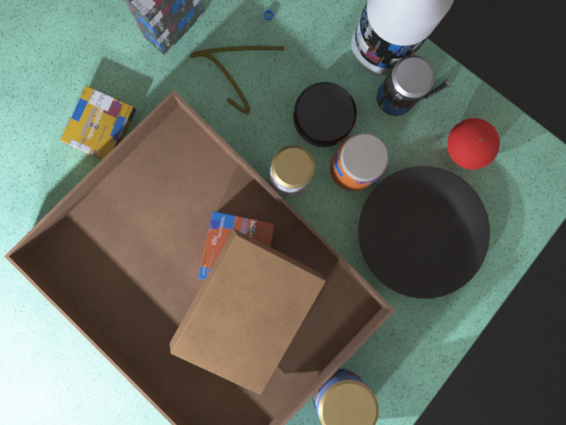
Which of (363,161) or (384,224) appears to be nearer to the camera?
(363,161)

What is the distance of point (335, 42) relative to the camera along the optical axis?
1.108 meters

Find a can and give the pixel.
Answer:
(405, 85)

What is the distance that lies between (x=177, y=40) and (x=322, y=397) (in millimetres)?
517

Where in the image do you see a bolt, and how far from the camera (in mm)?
(437, 89), 1099 mm

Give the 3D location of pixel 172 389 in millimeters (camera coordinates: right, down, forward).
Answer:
(-149, 238, 1069)

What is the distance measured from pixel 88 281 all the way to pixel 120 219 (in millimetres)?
94

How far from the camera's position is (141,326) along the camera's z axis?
42.24 inches

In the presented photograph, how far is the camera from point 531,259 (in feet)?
3.607

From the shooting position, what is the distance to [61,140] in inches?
41.73

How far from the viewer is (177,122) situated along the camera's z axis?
3.578 ft

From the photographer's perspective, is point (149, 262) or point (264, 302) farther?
point (149, 262)

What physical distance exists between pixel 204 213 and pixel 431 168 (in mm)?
314

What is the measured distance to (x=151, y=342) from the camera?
1072mm

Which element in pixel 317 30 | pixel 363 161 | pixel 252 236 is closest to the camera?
pixel 363 161

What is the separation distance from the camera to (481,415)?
198.7cm

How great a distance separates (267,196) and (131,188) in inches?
7.30

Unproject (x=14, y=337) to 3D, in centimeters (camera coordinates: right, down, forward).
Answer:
(-36.1, 16.8, 106.9)

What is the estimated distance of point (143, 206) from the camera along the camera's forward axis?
3.551ft

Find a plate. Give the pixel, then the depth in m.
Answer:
[424, 232], 1.092 m
